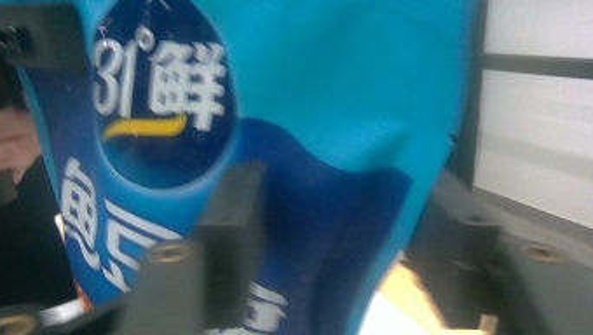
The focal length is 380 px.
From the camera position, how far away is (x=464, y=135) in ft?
5.57

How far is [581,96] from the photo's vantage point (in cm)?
131.9

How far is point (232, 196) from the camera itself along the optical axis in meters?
0.09

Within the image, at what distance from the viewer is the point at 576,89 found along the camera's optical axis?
4.350 feet

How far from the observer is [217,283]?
79mm

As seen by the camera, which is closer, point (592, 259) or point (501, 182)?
point (592, 259)

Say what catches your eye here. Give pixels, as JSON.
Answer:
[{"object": "pouch", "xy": [295, 89]}]

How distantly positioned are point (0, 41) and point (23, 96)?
0.04 meters

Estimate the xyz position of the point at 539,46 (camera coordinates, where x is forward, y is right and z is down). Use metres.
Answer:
(1.392, 0.900, -0.449)

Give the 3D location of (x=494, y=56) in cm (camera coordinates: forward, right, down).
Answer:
(112.8, 59.3, -33.2)

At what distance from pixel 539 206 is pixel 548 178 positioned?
0.428ft

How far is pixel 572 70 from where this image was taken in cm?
91.5

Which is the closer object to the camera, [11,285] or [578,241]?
[11,285]

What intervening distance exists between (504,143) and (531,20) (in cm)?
49.2

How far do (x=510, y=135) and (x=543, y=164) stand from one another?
171mm

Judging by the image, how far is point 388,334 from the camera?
40.9 cm

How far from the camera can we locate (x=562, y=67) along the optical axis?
936 millimetres

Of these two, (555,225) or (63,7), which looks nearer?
(63,7)
